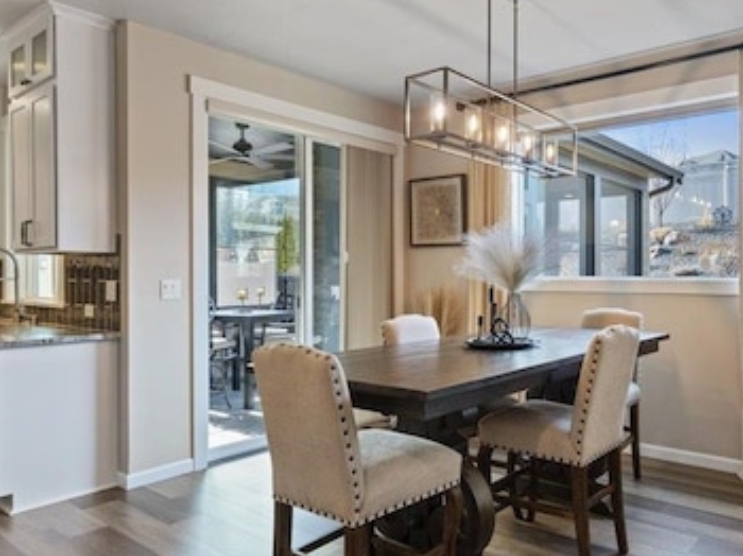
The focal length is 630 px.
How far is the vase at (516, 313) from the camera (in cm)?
331.1
